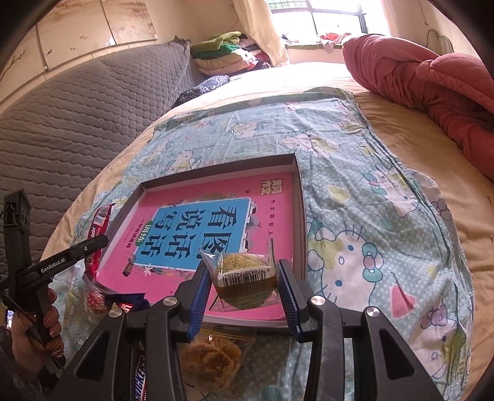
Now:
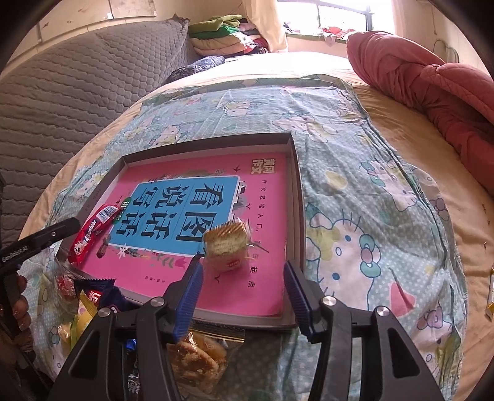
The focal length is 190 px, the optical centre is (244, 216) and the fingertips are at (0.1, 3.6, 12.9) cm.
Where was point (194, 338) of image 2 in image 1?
[213, 339]
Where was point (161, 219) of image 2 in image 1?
[182, 240]
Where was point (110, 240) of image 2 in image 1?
[135, 260]
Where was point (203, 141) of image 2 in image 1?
[216, 166]
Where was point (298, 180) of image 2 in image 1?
[301, 198]
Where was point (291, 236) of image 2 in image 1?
[298, 250]
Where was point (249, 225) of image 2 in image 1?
[260, 242]
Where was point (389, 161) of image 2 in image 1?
[390, 168]
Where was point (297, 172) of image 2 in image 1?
[300, 191]
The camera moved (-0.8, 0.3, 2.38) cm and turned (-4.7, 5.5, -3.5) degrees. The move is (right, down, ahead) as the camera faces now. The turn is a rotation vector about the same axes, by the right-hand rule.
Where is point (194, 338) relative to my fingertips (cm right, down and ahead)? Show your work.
Match in image 1: (213, 339)
Lens distortion: large, but it mostly cancels out here
With the camera's turn undone = (213, 339) rotated by (4.7, -5.5, 3.5) degrees = (189, 318)
Shift in y = 318 − 338 = -20 px
Pixels from centre = 318 − 216 = 102 px
Depth = (focal length × move down − pixels from centre × move ahead) ÷ shift = (190 × 0.3 − 102 × 2.38) ÷ (-20) = (57 − 242.76) ÷ (-20) = -185.76 ÷ (-20) = 9.3 cm
Right of the camera ≈ -3.0 cm
Down from the camera ≈ 7.3 cm
Offset = (right, down, depth) − fingertips = (-3.0, 7.3, 9.3) − (0.1, 3.6, 12.9) = (-3.1, 3.7, -3.6) cm
Is that point where the fingertips would close? no
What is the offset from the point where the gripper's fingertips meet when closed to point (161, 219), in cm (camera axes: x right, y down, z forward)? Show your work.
Match in image 1: (182, 240)
Lens distortion: small
With the camera's turn undone = (182, 240) rotated by (4.7, -5.5, 3.5) degrees = (161, 220)
Shift in y = 220 − 219 = 1 px, too small to triangulate
Depth by eye ≈ 20.7 cm
Right of the camera ≈ -9.7 cm
Down from the camera ≈ 0.4 cm
Offset = (right, down, depth) − fingertips = (-9.7, 0.4, 20.7) − (0.1, 3.6, 12.9) = (-9.8, -3.2, 7.8) cm
Is that point where the fingertips would close? no
